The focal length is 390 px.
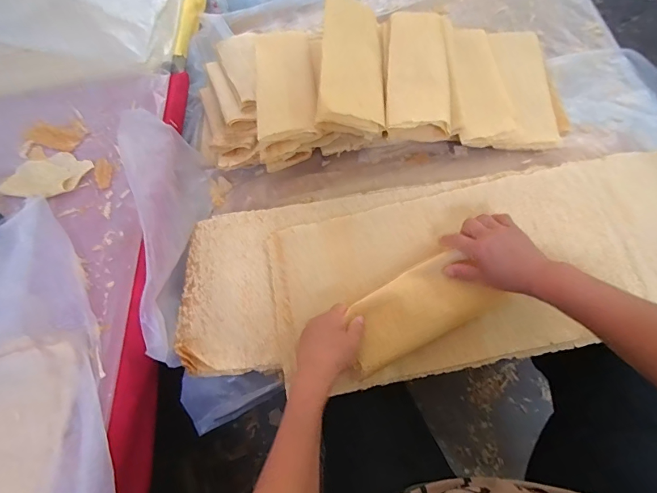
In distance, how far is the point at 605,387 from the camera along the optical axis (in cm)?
58.4

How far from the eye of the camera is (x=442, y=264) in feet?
1.86

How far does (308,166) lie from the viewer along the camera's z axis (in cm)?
74.9

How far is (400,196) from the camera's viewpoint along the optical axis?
2.132 feet

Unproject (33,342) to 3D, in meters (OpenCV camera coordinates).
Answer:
(-0.395, 0.129, 0.521)

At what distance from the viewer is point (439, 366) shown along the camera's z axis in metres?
0.56

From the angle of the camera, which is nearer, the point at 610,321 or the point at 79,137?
the point at 610,321

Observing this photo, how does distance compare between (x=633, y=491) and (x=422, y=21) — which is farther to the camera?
(x=422, y=21)

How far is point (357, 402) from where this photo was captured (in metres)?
0.56

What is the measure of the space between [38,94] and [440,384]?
113.5 cm

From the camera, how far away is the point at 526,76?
28.36 inches

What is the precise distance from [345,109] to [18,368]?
1.907 feet

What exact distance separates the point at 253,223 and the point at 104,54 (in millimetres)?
523

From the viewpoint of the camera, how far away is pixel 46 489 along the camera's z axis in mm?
455

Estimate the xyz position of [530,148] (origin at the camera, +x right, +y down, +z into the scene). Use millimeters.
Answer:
(353, -171, 679)

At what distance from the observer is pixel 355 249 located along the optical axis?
0.62 meters

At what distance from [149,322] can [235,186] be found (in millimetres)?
346

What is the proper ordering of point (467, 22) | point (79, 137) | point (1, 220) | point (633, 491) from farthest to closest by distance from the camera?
point (467, 22) > point (79, 137) > point (1, 220) > point (633, 491)

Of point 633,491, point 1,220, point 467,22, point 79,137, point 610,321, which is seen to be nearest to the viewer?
point 610,321

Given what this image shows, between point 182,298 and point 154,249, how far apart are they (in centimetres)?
10.7

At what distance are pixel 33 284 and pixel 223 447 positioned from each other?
665 millimetres

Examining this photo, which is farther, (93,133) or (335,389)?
(93,133)

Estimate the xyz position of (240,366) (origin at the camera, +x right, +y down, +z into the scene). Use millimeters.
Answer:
(-130, 178, 577)
